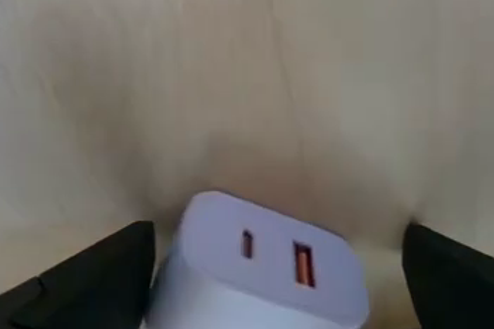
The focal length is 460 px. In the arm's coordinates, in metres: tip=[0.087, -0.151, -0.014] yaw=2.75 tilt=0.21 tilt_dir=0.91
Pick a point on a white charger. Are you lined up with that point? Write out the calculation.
White charger: at (252, 307)
Where the gripper would land: (277, 242)
Error right in the picture ≈ -0.005 m
Error up in the picture ≈ 0.004 m
Picture right, in the arm's axes = (cos(yaw), sin(yaw)) = (cos(2.75), sin(2.75)) = (-0.924, 0.382)
Picture up, in the arm's axes = (-sin(yaw), cos(yaw)) = (-0.382, -0.924)
Move = error right * picture right + error up * picture up = -0.005 * (-0.924, 0.382) + 0.004 * (-0.382, -0.924) = (0.003, -0.006) m
New position = tip + move = (0.087, -0.151) + (0.003, -0.006) = (0.090, -0.157) m
Distance to move = sqrt(0.003^2 + (-0.006)^2) = 0.007 m
Lined up (within 0.02 m)? 0.007 < 0.02, so yes
